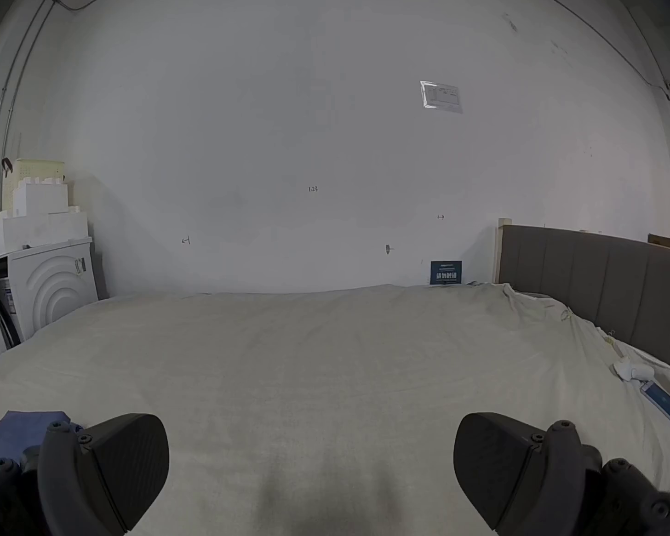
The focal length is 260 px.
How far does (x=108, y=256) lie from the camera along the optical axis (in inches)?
44.13

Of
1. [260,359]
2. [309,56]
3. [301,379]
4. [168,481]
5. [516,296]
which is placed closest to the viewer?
[168,481]

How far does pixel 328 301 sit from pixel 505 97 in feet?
4.97

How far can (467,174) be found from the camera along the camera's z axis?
1165mm

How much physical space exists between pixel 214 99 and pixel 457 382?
146.3 cm

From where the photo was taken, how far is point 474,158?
115.3cm

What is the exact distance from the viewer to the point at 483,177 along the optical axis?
1171 mm

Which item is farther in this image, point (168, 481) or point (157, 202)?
point (157, 202)

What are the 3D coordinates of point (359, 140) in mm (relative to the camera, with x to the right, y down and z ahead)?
(122, -586, 1116)

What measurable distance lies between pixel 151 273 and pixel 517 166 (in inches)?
81.74

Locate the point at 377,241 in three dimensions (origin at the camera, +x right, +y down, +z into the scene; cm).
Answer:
(19.9, -12.3, 119.8)

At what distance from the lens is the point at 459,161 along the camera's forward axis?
115.3 centimetres

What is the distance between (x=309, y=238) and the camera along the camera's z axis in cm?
117.8

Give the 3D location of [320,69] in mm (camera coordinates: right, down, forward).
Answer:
(-46, -967, 1036)

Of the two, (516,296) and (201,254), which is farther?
(201,254)

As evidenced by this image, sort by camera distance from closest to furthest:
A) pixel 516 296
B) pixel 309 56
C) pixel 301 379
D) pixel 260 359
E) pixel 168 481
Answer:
pixel 168 481, pixel 301 379, pixel 260 359, pixel 516 296, pixel 309 56

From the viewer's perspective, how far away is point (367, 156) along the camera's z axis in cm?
113.1

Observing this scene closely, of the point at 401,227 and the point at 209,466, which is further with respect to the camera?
the point at 401,227

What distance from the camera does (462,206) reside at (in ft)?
3.91

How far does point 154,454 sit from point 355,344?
1.911ft

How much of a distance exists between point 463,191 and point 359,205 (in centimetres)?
53.9

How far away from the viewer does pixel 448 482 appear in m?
0.24

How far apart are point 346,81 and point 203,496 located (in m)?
1.47
